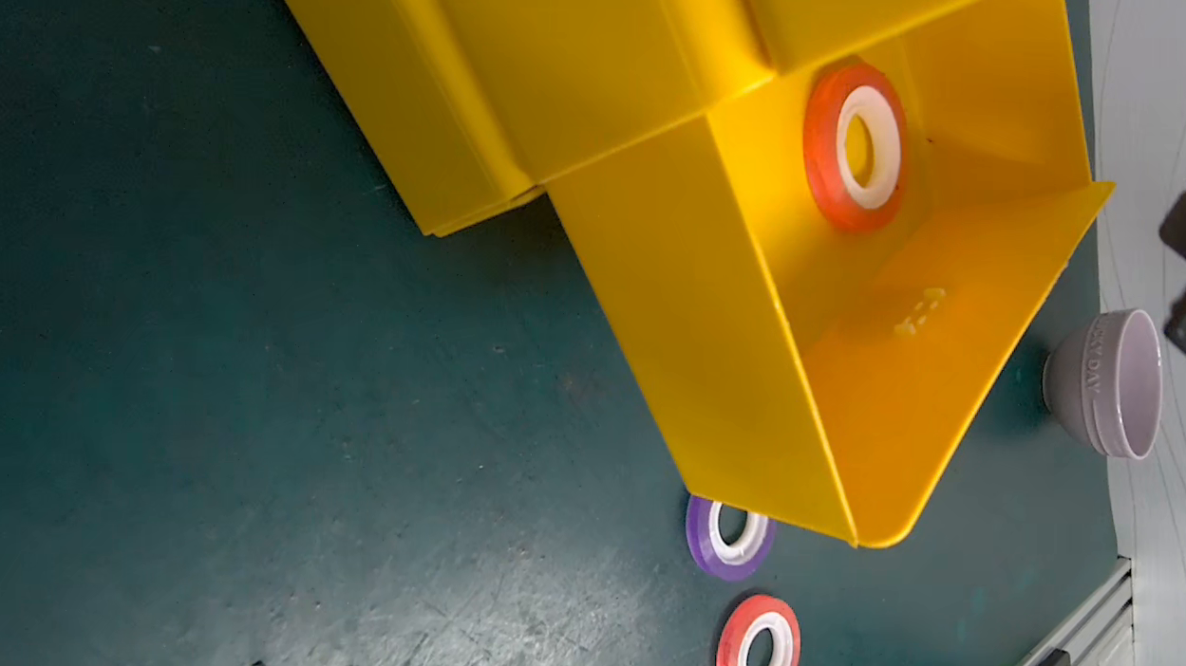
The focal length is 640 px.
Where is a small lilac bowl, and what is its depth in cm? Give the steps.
Location: (1105, 379)
Edges: (1103, 312), (1103, 455)
Apparent size = 455 - 312 = 143 px
Real size ≈ 10.6 cm
Depth = focal length · real size / apparent size = 640 · 10.6 / 143 = 47.4 cm
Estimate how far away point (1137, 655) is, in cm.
70.9
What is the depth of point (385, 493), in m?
0.200
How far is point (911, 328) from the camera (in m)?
0.222
